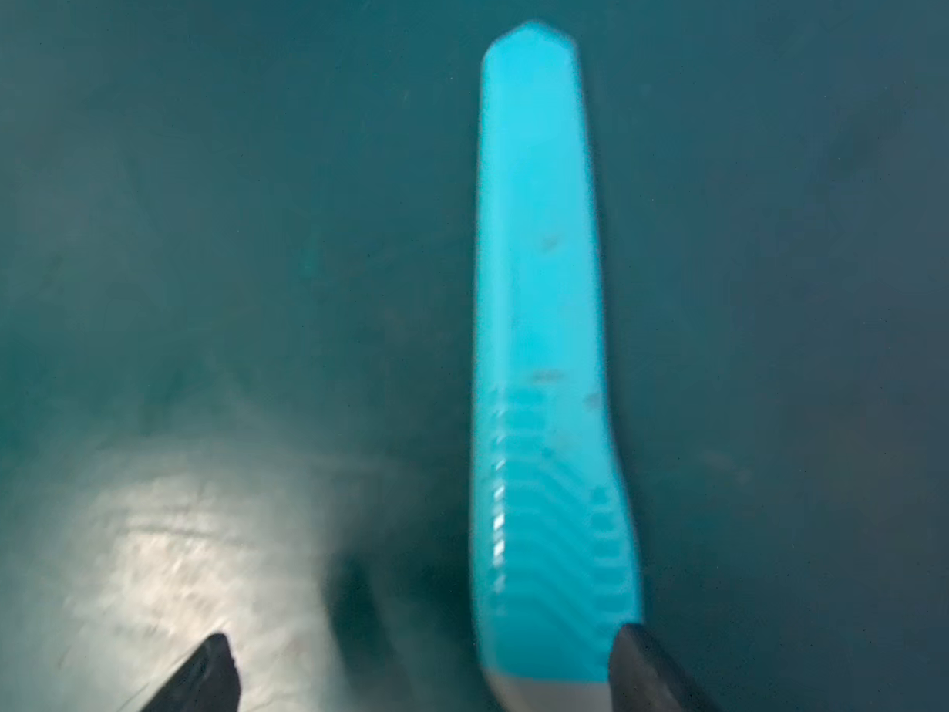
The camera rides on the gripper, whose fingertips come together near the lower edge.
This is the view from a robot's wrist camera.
approach-axis distance from the jaw tips to the teal knife at x=539, y=338:
4 cm.
lateral move to align with the teal knife at x=539, y=338:
Right: 3 cm.
wrist-cam vertical offset from the tool axis to the teal knife at x=539, y=338:
Up: 4 cm.
